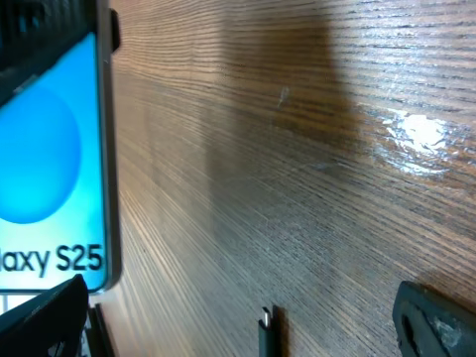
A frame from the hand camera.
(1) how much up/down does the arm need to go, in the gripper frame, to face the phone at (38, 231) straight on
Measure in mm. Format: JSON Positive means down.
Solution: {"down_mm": -9}
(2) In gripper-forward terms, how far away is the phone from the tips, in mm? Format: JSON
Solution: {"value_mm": 19}
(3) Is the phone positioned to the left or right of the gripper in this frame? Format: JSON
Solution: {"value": "left"}
